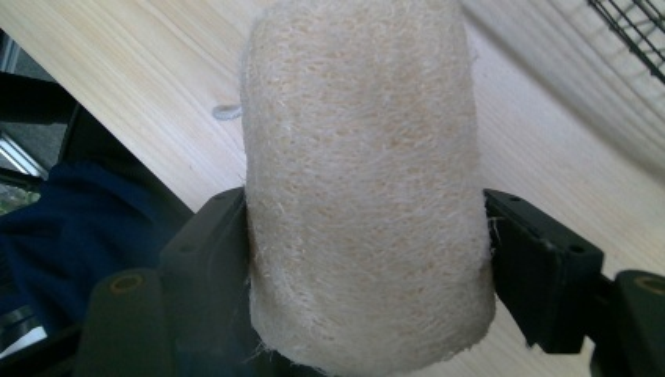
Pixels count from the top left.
Prompt: Need depth of the basket at (634, 30) from the camera. In inches, please.
Response: 5.4

Prompt: Distance of the loofah at (361, 157) from the lens in inches?
Response: 2.7

Prompt: Work out how far the spot at pixel (370, 33) is from the camera's viewpoint. In inches, please.
Response: 2.7

Prompt: From the camera, how far is the spot at pixel (294, 129) in inches?
Response: 2.8

Prompt: What depth does the camera see the spot at pixel (32, 164) at in inches?
Response: 41.3

Prompt: Give me the depth of the spot at pixel (499, 211). In inches, please.
Response: 3.3

